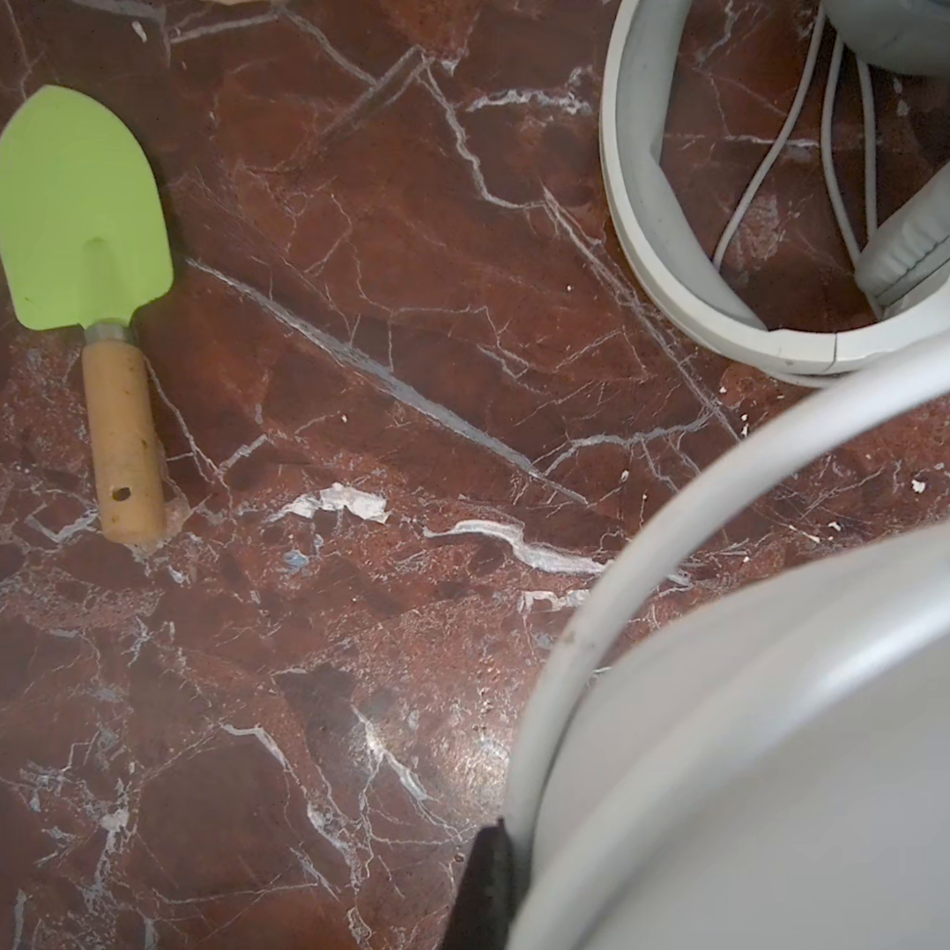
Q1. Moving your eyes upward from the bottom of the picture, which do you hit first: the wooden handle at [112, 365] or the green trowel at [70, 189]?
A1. the wooden handle

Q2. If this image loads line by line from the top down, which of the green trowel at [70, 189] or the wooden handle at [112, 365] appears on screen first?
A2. the green trowel

